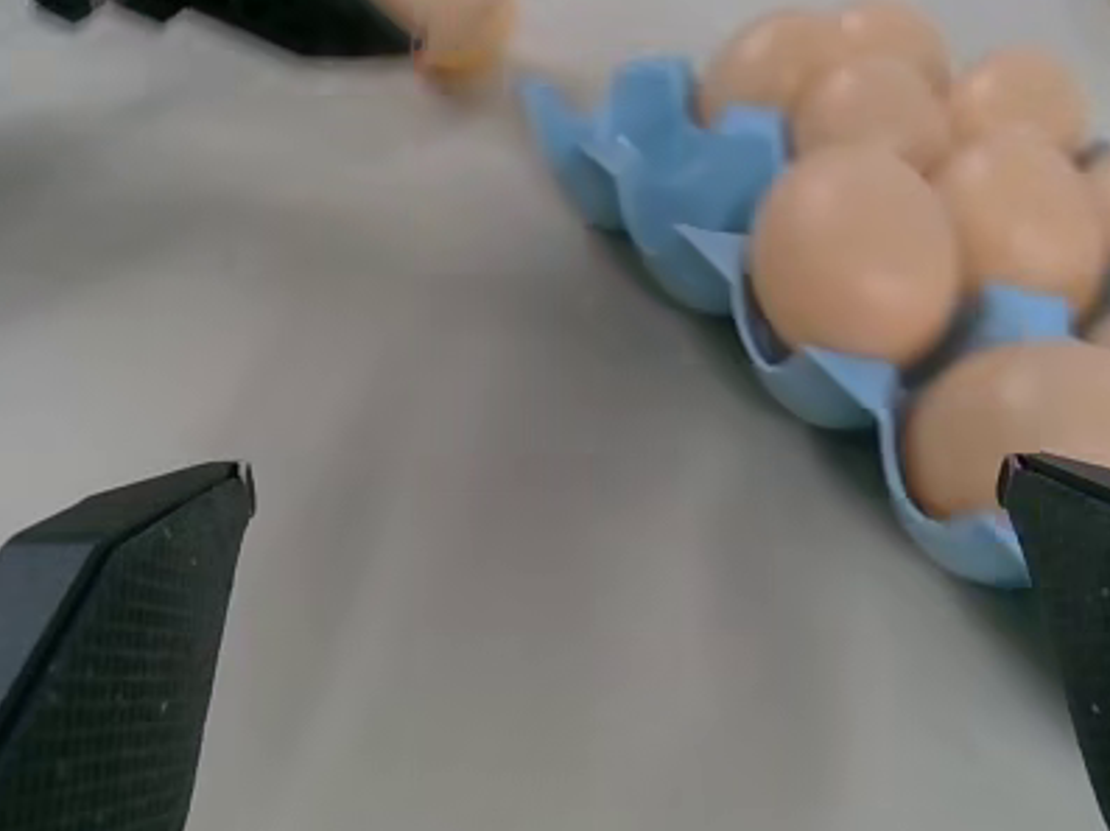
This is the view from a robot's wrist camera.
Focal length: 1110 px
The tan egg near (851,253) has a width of 0.041 m.
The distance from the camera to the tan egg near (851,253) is 0.215 m.
